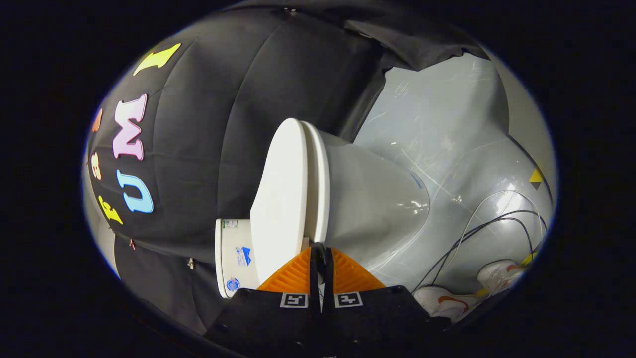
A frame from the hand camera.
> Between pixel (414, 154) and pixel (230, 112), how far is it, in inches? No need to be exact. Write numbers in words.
twenty-nine inches
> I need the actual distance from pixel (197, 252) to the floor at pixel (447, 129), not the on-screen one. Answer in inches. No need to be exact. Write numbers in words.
sixty-five inches
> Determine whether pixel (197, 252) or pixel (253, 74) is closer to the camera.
pixel (253, 74)
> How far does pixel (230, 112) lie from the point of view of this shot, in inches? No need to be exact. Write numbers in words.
twenty inches
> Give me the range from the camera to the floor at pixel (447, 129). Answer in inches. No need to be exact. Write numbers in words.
seventeen inches
